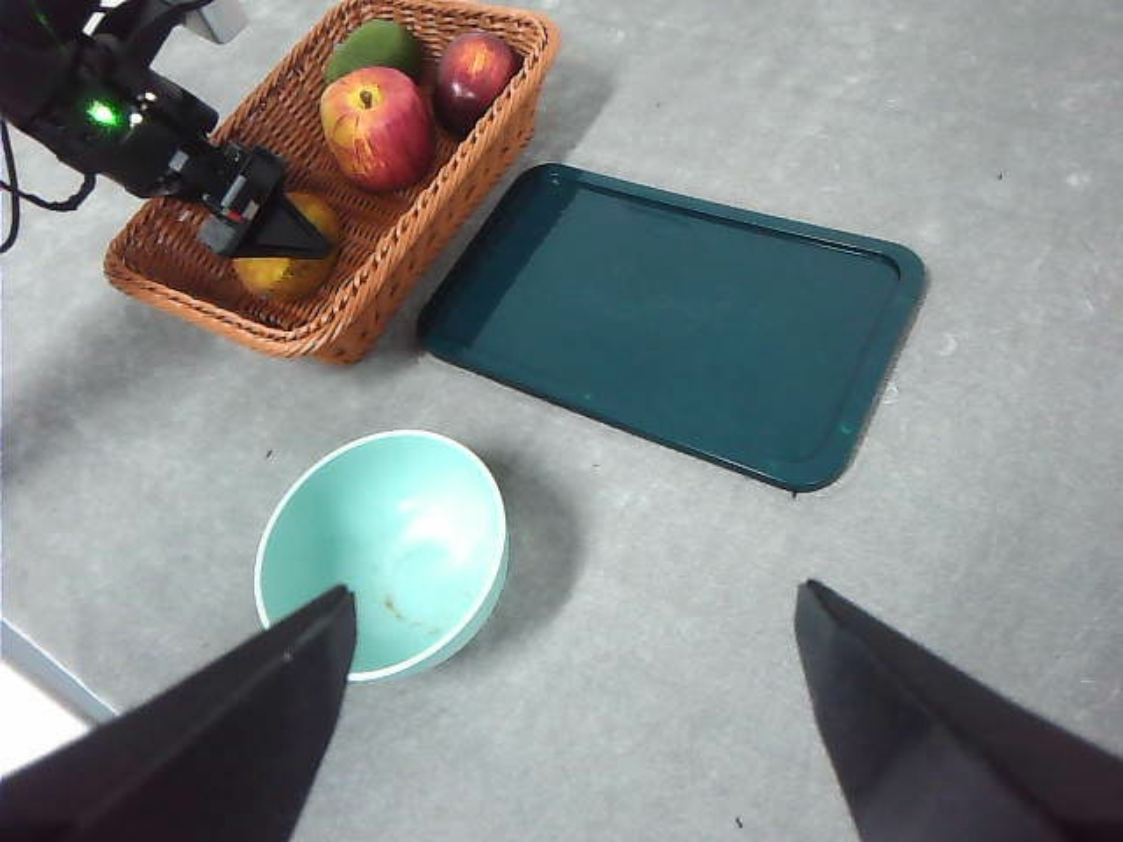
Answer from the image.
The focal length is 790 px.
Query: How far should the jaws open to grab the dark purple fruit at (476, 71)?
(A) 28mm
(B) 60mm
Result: B
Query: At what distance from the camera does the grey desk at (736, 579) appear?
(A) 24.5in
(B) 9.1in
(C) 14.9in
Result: C
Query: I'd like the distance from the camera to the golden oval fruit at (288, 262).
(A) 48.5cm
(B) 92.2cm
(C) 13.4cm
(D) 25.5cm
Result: A
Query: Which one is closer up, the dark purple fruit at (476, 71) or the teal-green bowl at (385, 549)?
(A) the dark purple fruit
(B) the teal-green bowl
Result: B
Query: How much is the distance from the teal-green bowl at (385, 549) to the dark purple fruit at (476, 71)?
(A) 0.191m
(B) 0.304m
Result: B
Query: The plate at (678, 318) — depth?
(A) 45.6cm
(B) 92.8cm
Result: A
